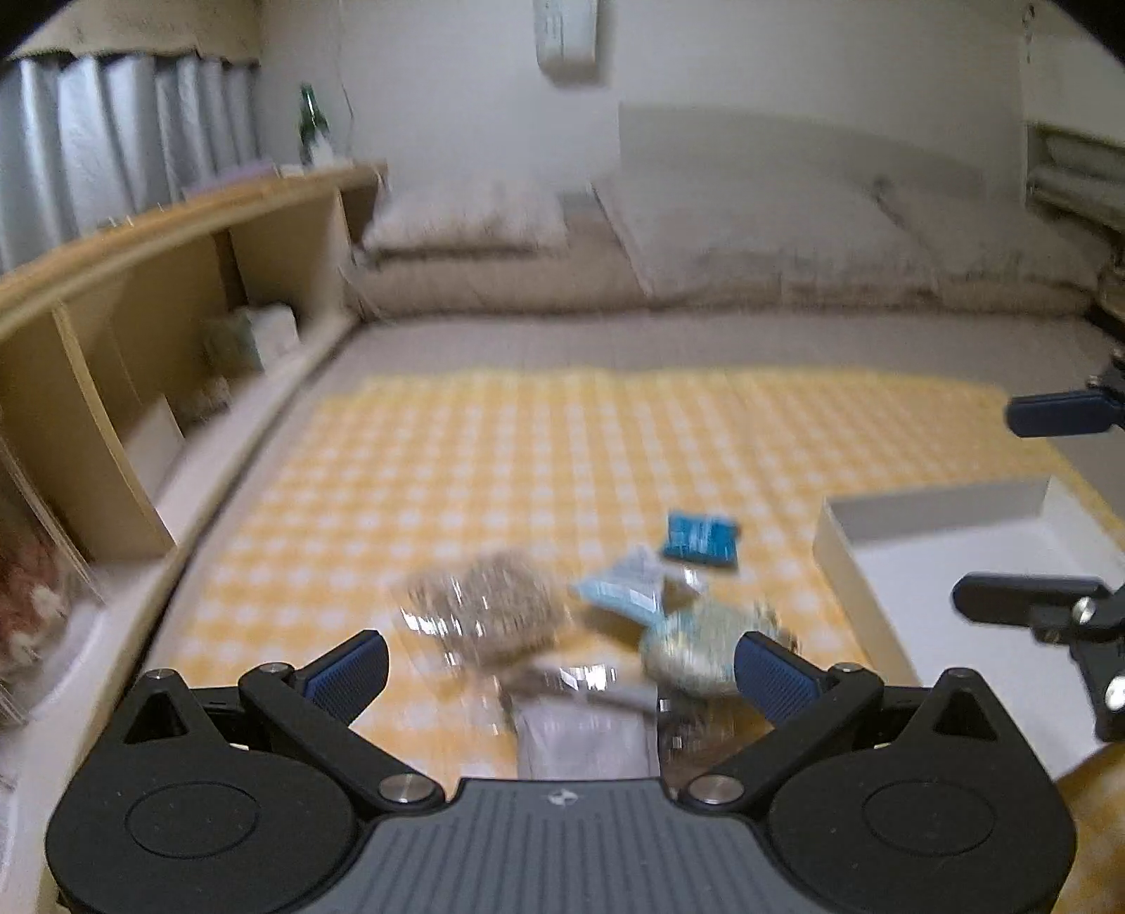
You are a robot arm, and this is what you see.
- Suppose the planner flips the frame vertically. Which side, left or right, holds the open white cardboard box at x=844, y=563?
- Right
- If they were exactly equal in size, which would fill less of the frame: the flat grey-white plastic pouch or the light blue sachet at x=623, y=591?
- The light blue sachet
